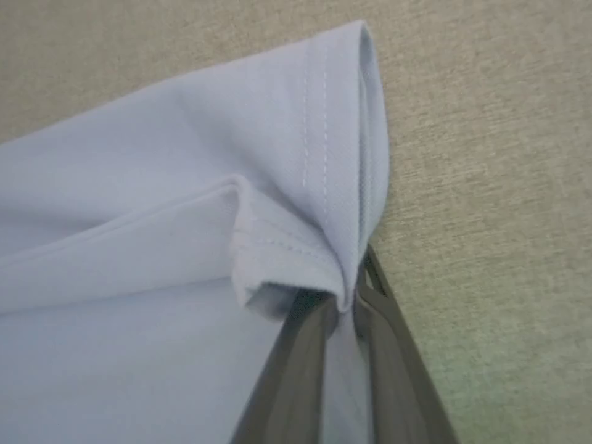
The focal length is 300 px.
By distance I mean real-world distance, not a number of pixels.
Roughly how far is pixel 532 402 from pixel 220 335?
103 mm

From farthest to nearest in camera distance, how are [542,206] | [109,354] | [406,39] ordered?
[109,354] > [406,39] > [542,206]

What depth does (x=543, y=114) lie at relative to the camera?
0.298 ft

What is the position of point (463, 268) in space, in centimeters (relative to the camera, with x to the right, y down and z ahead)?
(5.4, 1.5, 9.2)

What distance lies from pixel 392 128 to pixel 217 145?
2.42 inches

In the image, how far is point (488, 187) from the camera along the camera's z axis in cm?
9.3

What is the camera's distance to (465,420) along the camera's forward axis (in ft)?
0.29

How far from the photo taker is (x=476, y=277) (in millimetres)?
91

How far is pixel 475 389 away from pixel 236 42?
0.512 feet

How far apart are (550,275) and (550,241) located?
11 mm

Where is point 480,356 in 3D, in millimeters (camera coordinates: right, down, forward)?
(58, 42, 88)

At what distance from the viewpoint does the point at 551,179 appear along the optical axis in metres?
0.09

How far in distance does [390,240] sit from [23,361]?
0.521 feet

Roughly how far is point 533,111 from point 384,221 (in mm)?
62

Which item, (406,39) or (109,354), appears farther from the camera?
(109,354)

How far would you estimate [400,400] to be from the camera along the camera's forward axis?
0.05 m

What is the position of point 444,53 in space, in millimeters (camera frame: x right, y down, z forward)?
(54, -61, 103)

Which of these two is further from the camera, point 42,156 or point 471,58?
point 42,156

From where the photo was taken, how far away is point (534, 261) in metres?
0.09

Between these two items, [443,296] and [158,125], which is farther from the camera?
[158,125]

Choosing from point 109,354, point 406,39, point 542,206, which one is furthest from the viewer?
point 109,354

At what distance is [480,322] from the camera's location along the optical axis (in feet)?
0.29

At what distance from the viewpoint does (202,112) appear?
10.8cm
